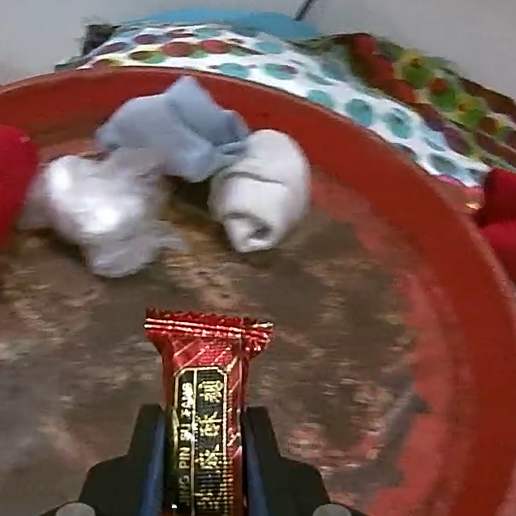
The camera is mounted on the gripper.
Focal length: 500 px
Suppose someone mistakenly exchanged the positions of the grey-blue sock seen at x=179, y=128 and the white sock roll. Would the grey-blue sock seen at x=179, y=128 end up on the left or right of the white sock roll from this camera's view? right
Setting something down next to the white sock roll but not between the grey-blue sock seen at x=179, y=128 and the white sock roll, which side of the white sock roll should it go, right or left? right
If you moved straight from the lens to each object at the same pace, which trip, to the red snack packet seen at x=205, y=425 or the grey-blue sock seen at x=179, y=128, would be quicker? the red snack packet
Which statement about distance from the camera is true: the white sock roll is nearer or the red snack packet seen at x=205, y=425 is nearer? the red snack packet is nearer
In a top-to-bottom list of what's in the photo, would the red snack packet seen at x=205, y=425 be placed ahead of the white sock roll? no
